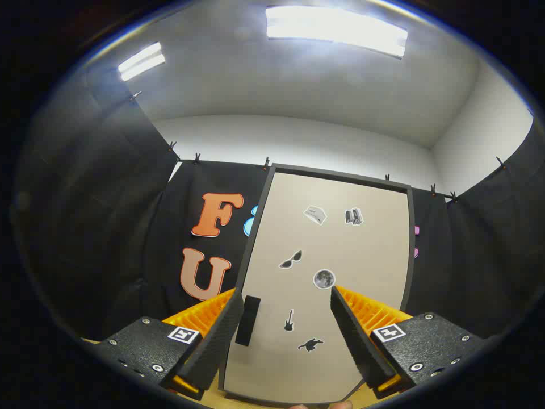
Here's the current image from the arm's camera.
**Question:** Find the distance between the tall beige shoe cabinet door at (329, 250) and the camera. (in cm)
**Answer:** 34

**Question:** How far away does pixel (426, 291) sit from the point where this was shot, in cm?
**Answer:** 61

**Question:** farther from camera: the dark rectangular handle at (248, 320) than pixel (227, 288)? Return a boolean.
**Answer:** false

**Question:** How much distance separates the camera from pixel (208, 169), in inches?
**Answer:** 44

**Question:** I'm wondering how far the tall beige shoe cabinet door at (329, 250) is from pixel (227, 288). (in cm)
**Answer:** 61

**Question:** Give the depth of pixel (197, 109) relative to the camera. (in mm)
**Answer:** 1962

